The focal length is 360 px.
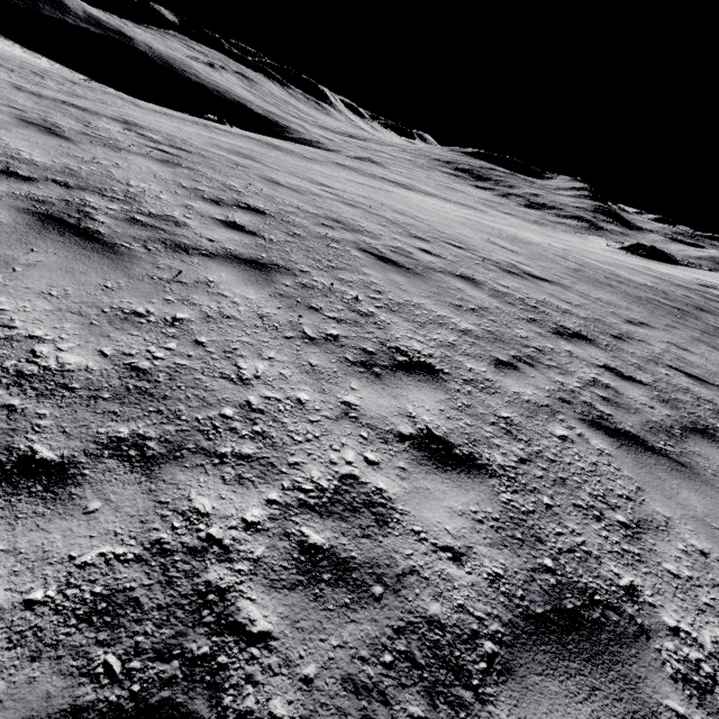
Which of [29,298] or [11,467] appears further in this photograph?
[29,298]

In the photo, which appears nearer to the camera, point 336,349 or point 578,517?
point 578,517

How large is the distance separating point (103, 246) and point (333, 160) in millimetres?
55694

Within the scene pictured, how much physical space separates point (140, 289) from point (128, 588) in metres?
2.39

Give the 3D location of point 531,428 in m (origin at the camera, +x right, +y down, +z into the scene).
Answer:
(1.55, 0.62, 3.24)

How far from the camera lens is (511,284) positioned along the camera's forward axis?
7.57 meters

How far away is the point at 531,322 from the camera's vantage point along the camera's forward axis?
5832mm

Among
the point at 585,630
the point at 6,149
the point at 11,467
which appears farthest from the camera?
the point at 6,149

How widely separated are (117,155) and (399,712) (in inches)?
297

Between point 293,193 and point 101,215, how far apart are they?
4.76 metres

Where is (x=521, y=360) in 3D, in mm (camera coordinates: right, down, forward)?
(2007, 7, 4445)

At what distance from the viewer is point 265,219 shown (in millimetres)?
5629

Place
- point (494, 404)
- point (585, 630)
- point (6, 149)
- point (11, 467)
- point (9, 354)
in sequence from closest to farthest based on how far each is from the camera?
point (11, 467) < point (585, 630) < point (9, 354) < point (494, 404) < point (6, 149)

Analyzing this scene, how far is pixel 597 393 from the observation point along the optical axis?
4352mm

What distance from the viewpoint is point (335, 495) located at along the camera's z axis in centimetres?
201

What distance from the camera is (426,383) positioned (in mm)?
3279

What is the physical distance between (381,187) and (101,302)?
139 ft

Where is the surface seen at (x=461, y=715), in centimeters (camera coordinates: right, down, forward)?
(39, 138, 140)

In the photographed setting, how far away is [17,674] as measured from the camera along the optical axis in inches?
43.8

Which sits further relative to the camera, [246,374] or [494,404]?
[494,404]

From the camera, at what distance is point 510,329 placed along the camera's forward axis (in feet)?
17.1

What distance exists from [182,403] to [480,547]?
1939 mm

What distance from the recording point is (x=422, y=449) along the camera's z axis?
255cm
